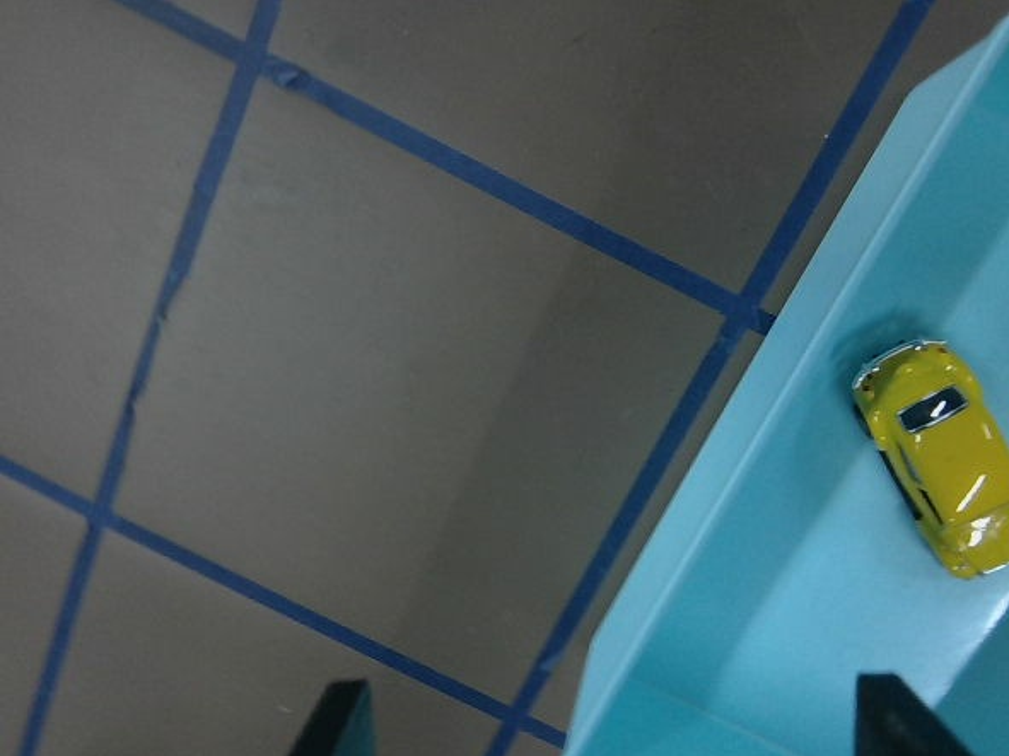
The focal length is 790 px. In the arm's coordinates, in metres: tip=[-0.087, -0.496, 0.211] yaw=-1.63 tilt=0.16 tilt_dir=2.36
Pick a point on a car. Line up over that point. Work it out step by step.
Car: at (931, 425)
Going straight down, the gripper lands at: (626, 435)
Gap right in the image ≈ 0.122 m
Gap up in the image ≈ 0.014 m
Image right, in the arm's axes = (cos(yaw), sin(yaw)) = (cos(-1.63), sin(-1.63)) = (-0.059, -0.998)
Image up, in the arm's axes = (-sin(yaw), cos(yaw)) = (0.998, -0.059)
Move = gap right × image right + gap up × image up = 0.122 × (-0.059, -0.998) + 0.014 × (0.998, -0.059) = (0.007, -0.123) m
Goal = tip + move = (-0.087, -0.496) + (0.007, -0.123) = (-0.080, -0.619) m
Distance to move = √(0.007² + (-0.123)²) = 0.123 m
Already lined up (within 0.02 m)? 0.123 ≥ 0.02, so no
